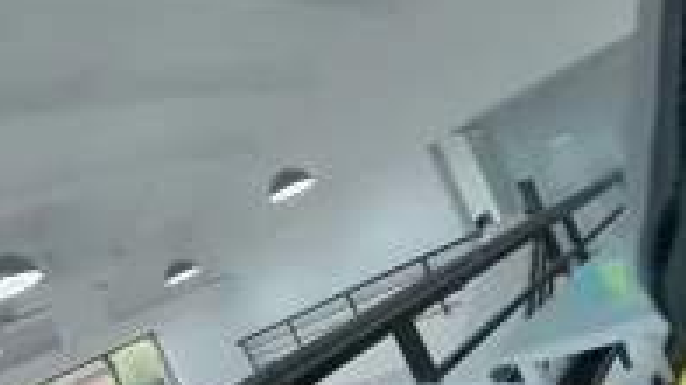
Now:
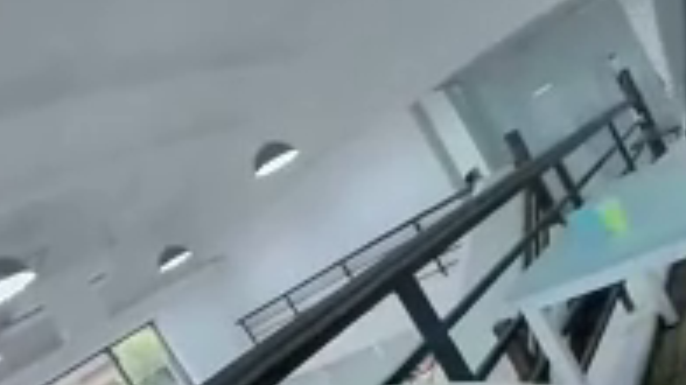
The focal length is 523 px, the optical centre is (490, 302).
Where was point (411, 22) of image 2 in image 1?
[435, 65]
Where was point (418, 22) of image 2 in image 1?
[442, 65]
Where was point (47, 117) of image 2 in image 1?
[71, 121]
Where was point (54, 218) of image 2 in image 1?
[65, 221]
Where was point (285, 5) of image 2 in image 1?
[314, 36]
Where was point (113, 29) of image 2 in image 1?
[145, 44]
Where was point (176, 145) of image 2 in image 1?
[195, 162]
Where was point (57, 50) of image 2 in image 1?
[88, 58]
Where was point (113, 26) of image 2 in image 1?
[145, 40]
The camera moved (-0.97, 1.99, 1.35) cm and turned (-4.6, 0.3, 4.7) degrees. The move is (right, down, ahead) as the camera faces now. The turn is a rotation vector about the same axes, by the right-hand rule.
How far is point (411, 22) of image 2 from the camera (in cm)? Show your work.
In image 1: (435, 65)
Lens distortion: too large to triangulate
Depth by eye ~ 489.7 cm
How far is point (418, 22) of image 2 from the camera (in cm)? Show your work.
In image 1: (442, 65)
Lens distortion: too large to triangulate
Depth by eye ~ 487.9 cm
